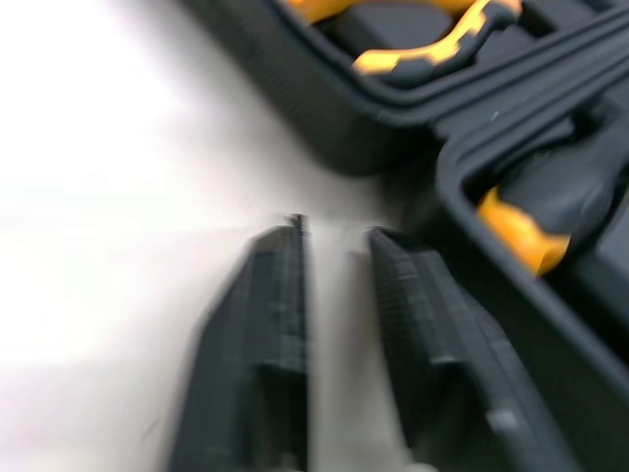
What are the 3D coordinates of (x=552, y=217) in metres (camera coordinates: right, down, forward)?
(0.054, -0.004, 0.086)

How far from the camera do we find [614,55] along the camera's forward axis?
0.438ft

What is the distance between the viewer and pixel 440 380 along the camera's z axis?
5.7cm

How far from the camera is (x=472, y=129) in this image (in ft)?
0.316

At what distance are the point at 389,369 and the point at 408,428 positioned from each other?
10 mm

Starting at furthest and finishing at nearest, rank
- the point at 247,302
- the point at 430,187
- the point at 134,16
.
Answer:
1. the point at 134,16
2. the point at 430,187
3. the point at 247,302

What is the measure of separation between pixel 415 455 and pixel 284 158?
0.083 metres

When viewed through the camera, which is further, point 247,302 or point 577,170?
point 577,170

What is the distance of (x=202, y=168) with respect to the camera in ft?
0.352

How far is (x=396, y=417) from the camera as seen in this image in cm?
6.9

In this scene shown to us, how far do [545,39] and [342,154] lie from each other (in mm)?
81

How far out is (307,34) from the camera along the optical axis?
0.324 ft

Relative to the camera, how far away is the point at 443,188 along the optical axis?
83mm

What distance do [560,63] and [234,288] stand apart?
0.424ft

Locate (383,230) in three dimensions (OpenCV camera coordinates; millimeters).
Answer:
(16, -1, 89)

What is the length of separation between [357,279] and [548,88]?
8.3 centimetres

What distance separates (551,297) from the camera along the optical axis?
0.240ft

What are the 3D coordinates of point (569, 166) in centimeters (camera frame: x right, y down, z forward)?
(6.7, -1.8, 9.9)

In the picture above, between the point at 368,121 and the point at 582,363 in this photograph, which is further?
the point at 368,121

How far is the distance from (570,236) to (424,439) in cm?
5.8

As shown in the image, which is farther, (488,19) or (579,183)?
(488,19)

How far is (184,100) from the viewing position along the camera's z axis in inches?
4.59

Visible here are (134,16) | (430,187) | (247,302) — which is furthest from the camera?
(134,16)
